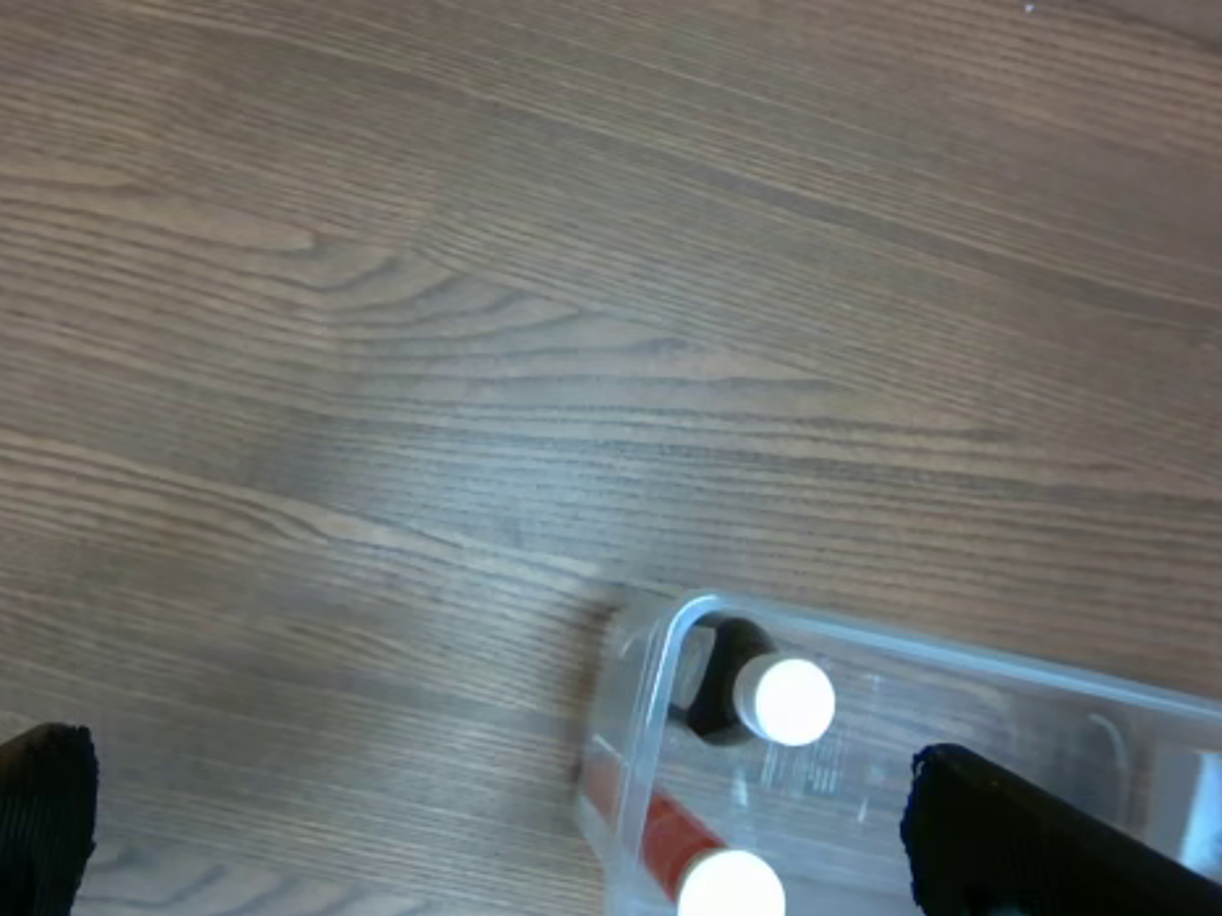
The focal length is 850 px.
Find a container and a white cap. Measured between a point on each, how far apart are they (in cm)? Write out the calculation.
Container: at (1194, 773), depth ≈ 41.2 cm
White cap: at (783, 684), depth ≈ 29.4 cm
Offset in the image plane ≈ 25.3 cm
Depth offset = 41.2 - 29.4 = 11.8 cm
Distance = √(offset in the image plane² + depth offset²) = √(25.3² + 11.8²) = 27.9 cm
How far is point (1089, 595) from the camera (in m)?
0.449
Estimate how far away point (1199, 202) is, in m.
0.480
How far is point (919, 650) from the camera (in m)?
0.374
